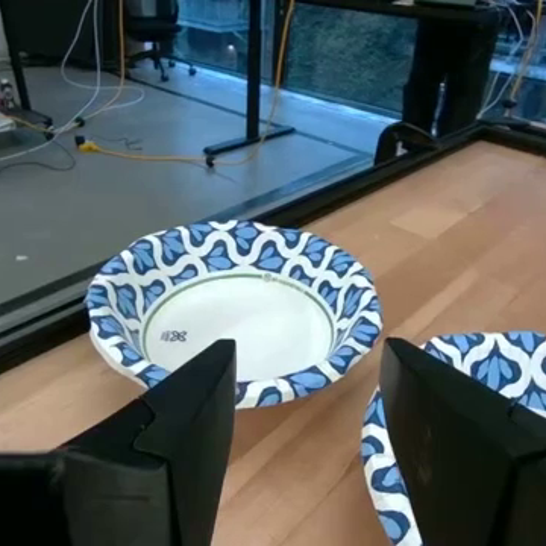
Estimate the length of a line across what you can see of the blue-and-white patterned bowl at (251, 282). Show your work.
True size ~ 16.8 cm
Edges: (90, 314), (379, 314)
Size in the image = 379 - 90 = 289 px
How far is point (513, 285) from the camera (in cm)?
39.9
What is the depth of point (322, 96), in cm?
354.8
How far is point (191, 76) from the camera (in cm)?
436.5
